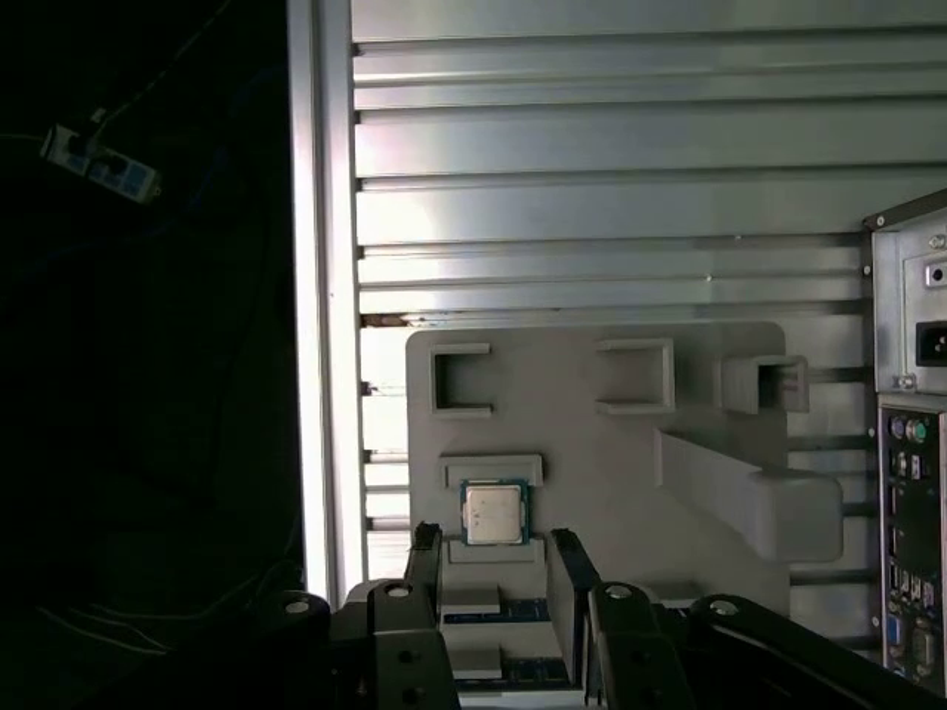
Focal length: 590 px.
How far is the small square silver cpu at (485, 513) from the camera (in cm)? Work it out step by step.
Physical size: about 3.4 cm
Edge pixels: (462, 514), (524, 512)
Apparent size = sqrt((524 - 462)^2 + (514 - 512)^2) = 62 px
Distance = focal length * physical size / apparent size = 590 * 3.4 / 62 = 32.4 cm
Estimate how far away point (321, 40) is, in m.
0.343
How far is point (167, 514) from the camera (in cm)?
119.9
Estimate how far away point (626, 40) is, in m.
0.339
